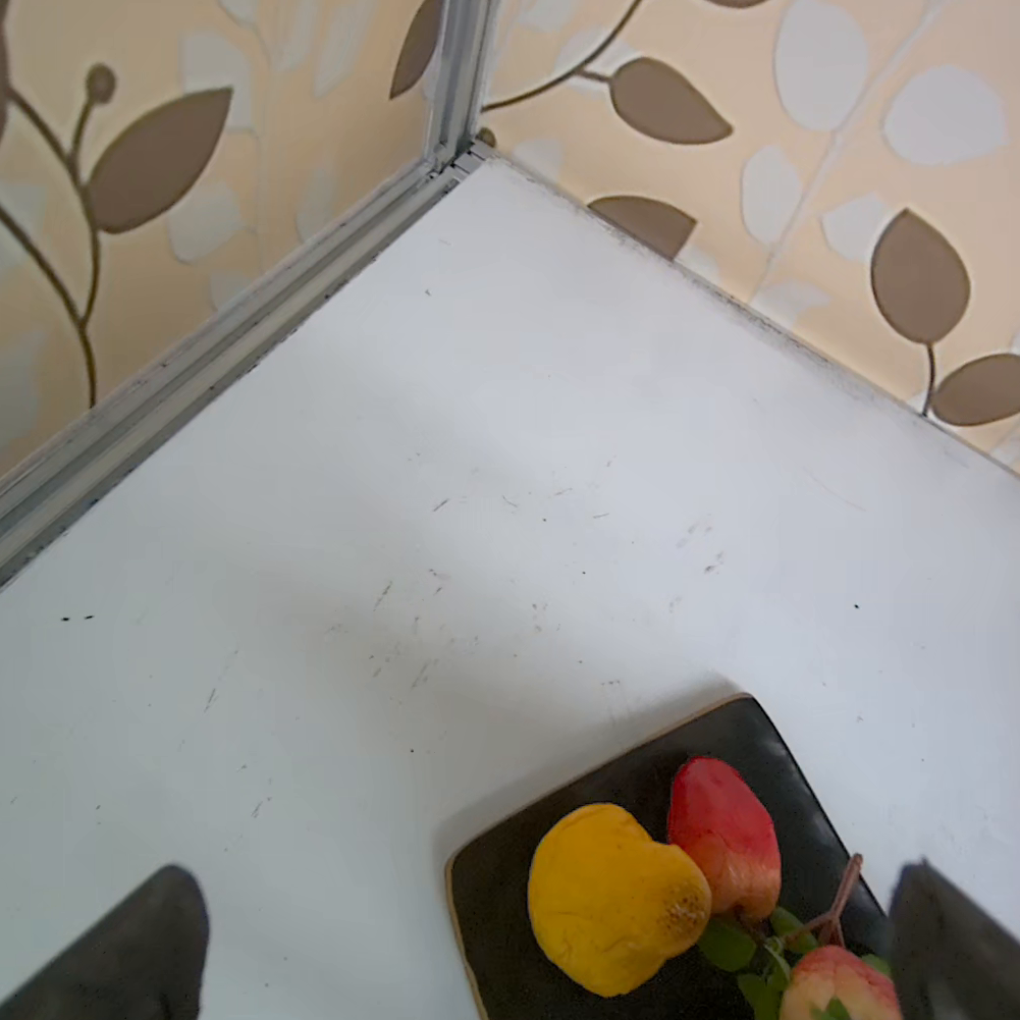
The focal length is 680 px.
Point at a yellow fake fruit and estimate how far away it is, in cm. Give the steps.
Location: (616, 891)
Edges: (549, 958), (663, 844)
Apparent size = √((663 - 549)² + (958 - 844)²) = 161 px
Actual size ≈ 6.4 cm
Distance = focal length × actual size / apparent size = 680 × 6.4 / 161 = 27.0 cm
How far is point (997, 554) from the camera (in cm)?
55.6
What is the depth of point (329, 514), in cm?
39.4
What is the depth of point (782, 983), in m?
0.282
